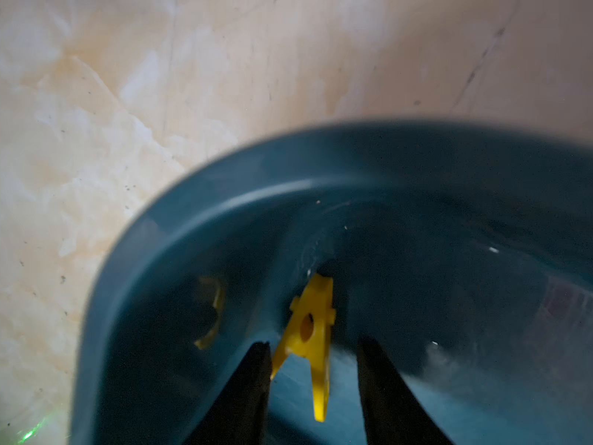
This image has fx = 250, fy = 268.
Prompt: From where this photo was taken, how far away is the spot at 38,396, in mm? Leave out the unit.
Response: 185

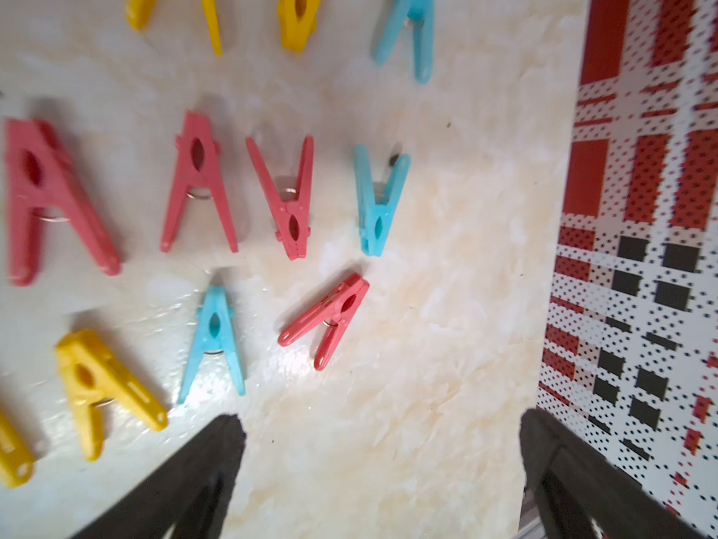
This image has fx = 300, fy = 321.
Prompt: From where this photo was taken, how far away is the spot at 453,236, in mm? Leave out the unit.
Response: 204

